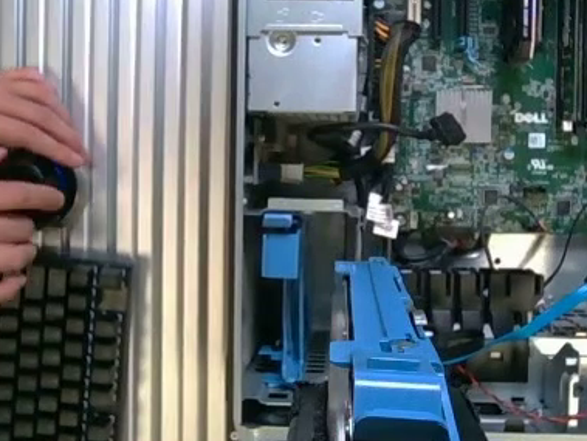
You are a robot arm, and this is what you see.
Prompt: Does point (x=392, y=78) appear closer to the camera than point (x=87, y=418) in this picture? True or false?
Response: true

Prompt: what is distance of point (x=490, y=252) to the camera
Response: 19.9 inches

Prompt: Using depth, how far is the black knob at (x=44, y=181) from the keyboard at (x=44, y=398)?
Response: 7.1 inches

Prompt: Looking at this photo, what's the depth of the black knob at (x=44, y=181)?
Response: 19.1 inches

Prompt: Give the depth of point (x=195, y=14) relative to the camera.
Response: 20.3 inches

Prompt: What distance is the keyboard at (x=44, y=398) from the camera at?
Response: 20.5 inches

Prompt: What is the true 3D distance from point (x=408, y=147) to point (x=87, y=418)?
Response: 13.6 inches

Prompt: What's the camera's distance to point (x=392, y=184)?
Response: 19.4 inches

